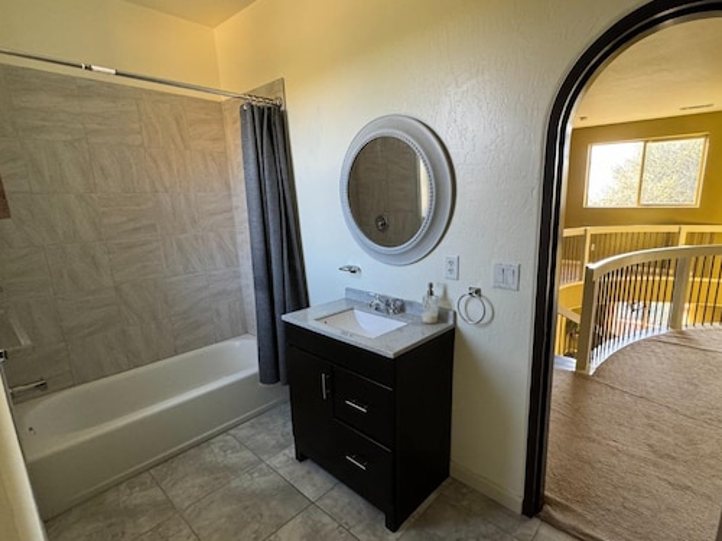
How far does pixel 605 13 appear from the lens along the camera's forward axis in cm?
119

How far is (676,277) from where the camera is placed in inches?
130

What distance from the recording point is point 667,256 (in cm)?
321

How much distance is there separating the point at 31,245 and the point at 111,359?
829mm

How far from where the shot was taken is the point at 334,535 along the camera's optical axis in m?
1.66

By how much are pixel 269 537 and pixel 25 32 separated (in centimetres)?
287

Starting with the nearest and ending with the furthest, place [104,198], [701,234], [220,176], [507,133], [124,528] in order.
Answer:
[507,133] → [124,528] → [104,198] → [220,176] → [701,234]

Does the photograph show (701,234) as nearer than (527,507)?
No

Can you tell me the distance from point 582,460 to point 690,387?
4.57 feet

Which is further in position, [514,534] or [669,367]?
[669,367]

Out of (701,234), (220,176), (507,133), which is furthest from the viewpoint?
(701,234)

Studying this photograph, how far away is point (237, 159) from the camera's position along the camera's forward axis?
290 centimetres

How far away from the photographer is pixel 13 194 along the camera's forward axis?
2.21m

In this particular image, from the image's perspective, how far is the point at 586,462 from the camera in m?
1.93

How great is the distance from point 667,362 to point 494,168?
277cm

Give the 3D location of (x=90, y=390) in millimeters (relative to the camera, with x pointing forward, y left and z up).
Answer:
(2508, 1693, -761)

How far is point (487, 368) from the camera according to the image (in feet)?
5.56

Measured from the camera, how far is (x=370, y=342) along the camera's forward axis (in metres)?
1.61

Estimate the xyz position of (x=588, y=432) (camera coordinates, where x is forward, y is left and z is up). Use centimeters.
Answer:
(218, -143, -101)

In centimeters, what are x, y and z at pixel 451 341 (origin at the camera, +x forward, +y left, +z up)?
(178, -45, -35)

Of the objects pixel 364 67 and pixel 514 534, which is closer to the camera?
pixel 514 534

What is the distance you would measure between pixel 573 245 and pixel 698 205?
79.4 inches

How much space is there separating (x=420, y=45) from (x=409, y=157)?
48 cm
